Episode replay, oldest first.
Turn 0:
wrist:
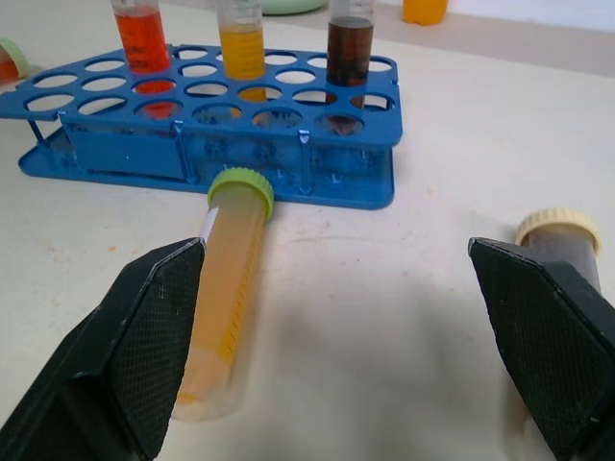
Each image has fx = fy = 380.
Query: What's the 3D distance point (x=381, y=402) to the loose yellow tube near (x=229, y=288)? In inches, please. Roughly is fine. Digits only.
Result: 3
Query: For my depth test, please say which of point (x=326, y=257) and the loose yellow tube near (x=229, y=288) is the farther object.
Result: point (x=326, y=257)
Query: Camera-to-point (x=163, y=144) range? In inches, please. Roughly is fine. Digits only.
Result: 8
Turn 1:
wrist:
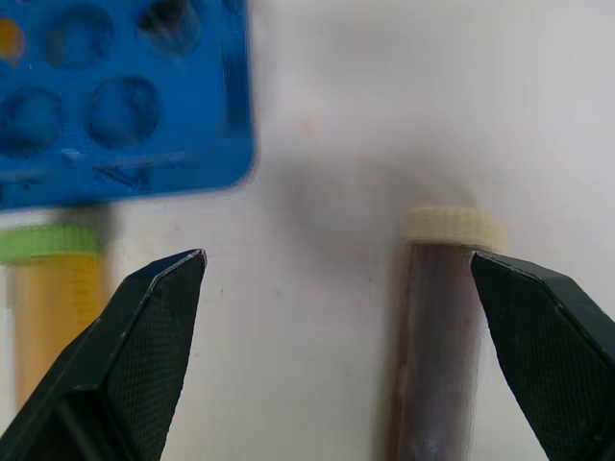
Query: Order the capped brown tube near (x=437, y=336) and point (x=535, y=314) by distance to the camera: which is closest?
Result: point (x=535, y=314)
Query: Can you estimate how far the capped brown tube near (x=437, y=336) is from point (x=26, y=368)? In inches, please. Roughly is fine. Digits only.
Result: 6
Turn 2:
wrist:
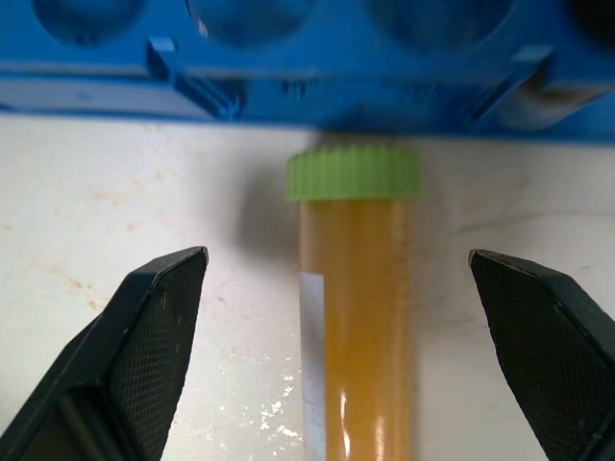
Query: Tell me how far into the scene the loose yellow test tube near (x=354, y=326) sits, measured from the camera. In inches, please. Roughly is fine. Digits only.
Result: 4
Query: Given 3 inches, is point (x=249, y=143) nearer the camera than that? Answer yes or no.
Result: no
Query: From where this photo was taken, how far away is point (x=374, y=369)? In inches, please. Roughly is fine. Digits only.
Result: 4
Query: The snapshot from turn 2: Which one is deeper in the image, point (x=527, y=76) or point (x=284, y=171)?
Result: point (x=284, y=171)
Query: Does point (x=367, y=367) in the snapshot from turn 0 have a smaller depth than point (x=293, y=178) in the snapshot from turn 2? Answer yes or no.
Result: no
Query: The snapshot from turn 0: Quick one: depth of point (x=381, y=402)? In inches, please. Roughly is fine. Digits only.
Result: 5
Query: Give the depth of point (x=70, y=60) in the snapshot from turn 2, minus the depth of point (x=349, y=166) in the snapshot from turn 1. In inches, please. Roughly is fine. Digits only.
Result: -3
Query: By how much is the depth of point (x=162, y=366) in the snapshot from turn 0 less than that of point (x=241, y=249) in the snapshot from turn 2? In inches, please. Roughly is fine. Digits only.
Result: 2
